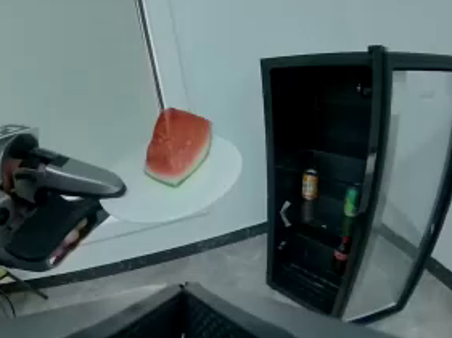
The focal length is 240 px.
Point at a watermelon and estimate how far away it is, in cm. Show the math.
Pixel: (182, 136)
Endpoints: (167, 182), (190, 113)
Size in pixels = sqrt((190 - 167)**2 + (182 - 113)**2) = 73 px
True size ~ 7.1 cm
Depth = focal length * true size / size in pixels = 240 * 7.1 / 73 = 23.3 cm
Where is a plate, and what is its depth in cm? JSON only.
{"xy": [150, 201], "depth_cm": 21.6}
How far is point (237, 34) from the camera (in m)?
1.072
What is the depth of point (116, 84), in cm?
113.5
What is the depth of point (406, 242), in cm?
68.9
